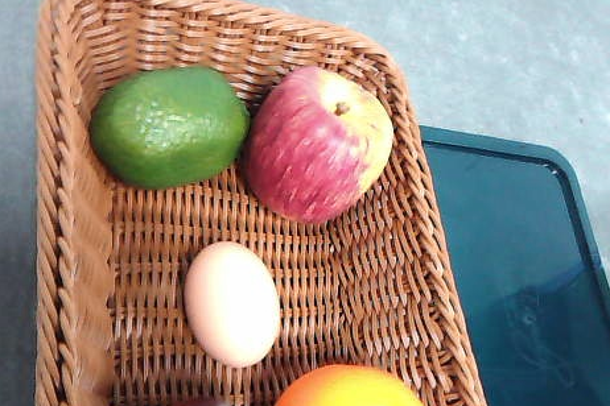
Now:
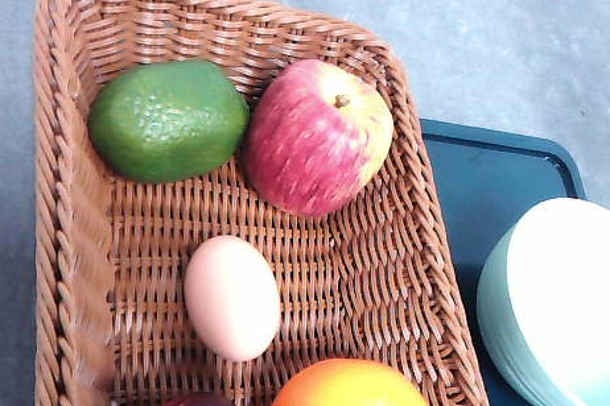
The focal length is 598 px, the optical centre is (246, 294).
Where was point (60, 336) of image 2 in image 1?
[60, 342]
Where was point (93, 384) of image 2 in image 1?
[93, 389]
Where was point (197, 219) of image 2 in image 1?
[197, 225]
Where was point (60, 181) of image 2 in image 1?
[61, 187]
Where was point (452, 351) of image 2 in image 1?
[451, 357]
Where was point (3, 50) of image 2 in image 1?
[5, 56]
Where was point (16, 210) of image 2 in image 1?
[17, 215]
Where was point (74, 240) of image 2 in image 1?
[75, 246]
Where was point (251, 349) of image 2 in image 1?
[251, 356]
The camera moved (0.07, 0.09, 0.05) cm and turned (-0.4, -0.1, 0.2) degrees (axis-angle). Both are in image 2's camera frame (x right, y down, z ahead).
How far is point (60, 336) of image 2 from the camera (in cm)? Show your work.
In image 1: (60, 342)
Lens distortion: small
Without the rotation = (60, 342) rotated by (0.4, 0.1, -0.2) degrees = (61, 338)
Parallax in y = 338 - 336 = 2 px, too small to triangulate
Estimated depth ≈ 21.9 cm
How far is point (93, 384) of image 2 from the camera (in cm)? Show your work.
In image 1: (93, 389)
Lens distortion: small
Without the rotation = (93, 389) rotated by (0.4, 0.1, -0.2) degrees = (95, 385)
Parallax in x = 95 - 93 = 2 px, too small to triangulate
Estimated depth ≈ 23.7 cm
